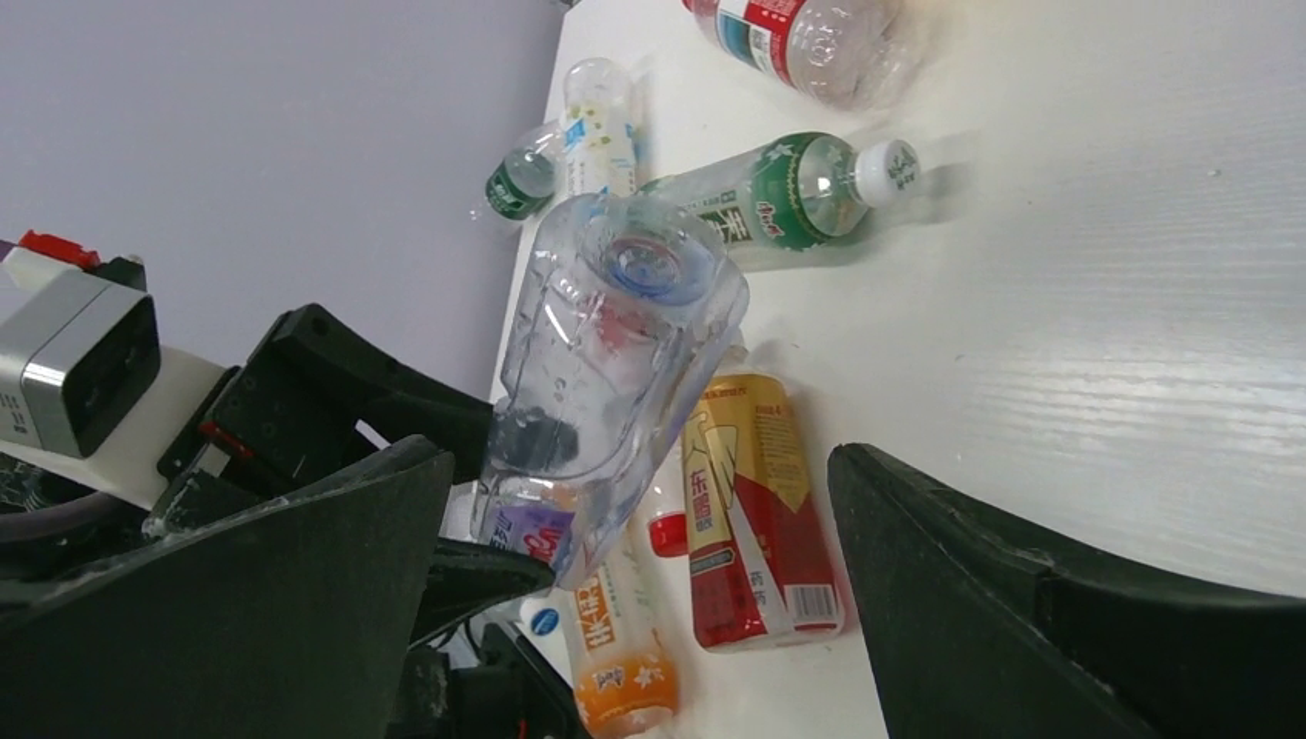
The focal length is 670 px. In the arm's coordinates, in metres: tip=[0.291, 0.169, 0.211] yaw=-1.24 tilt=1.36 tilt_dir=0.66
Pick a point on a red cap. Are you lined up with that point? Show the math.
Red cap: pixel (669, 538)
Spot straight below the gripper: (1078, 504)
Error right in the image ≈ -0.218 m
Error up in the image ≈ -0.003 m
Image right, in the arm's axes = (cos(yaw), sin(yaw)) = (cos(-1.24), sin(-1.24)) = (0.325, -0.946)
Image up, in the arm's axes = (-sin(yaw), cos(yaw)) = (0.946, 0.325)
Move = error right × image right + error up × image up = -0.218 × (0.325, -0.946) + (-0.003) × (0.946, 0.325) = (-0.074, 0.205) m
New position = tip + move = (0.291, 0.169) + (-0.074, 0.205) = (0.217, 0.374) m
Distance to move = √((-0.074)² + 0.205²) = 0.218 m
Lined up (within 0.02 m)? 0.218 ≥ 0.02, so no
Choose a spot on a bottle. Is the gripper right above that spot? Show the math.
Bottle: pixel (781, 199)
Spot straight below the gripper: (1078, 504)
Error right in the image ≈ -0.089 m
Error up in the image ≈ 0.162 m
Image right, in the arm's axes = (cos(yaw), sin(yaw)) = (cos(-1.24), sin(-1.24)) = (0.325, -0.946)
Image up, in the arm's axes = (-sin(yaw), cos(yaw)) = (0.946, 0.325)
Move = error right × image right + error up × image up = -0.089 × (0.325, -0.946) + 0.162 × (0.946, 0.325) = (0.124, 0.137) m
New position = tip + move = (0.291, 0.169) + (0.124, 0.137) = (0.415, 0.306) m
Distance to move = √(0.124² + 0.137²) = 0.185 m
Lined up (within 0.02 m)? 0.185 ≥ 0.02, so no
